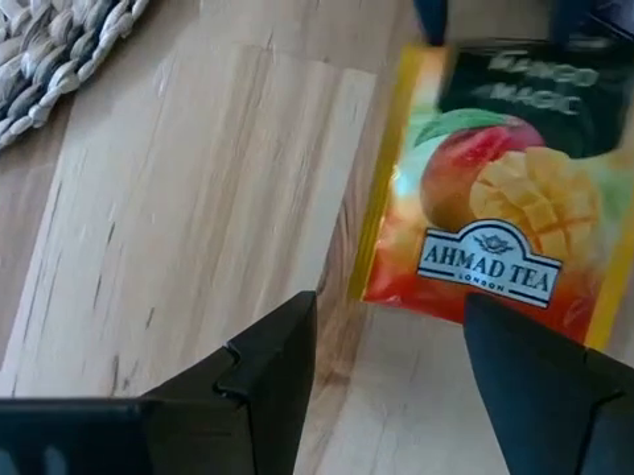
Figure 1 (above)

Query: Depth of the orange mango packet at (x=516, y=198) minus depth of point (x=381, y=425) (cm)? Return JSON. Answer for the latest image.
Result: {"answer_cm": -2.0}
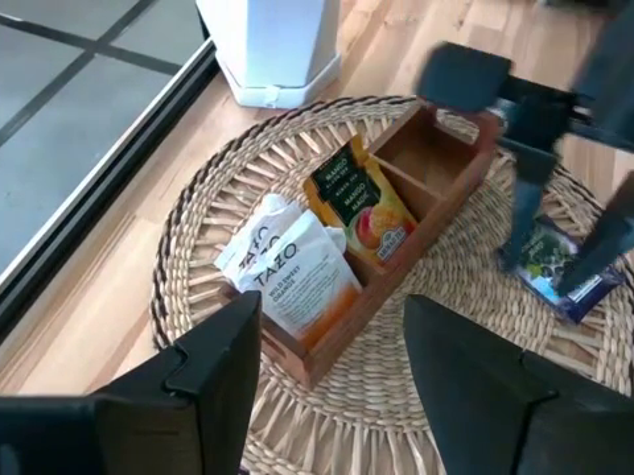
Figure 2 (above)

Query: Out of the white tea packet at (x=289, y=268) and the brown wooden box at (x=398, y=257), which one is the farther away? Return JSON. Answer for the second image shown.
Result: {"answer": "brown wooden box"}
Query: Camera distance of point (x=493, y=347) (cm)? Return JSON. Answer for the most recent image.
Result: {"answer_cm": 7.7}
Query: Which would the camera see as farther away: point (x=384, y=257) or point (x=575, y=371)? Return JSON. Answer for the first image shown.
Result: {"answer": "point (x=384, y=257)"}
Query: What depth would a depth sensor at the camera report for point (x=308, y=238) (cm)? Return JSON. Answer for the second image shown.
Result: {"answer_cm": 26.5}
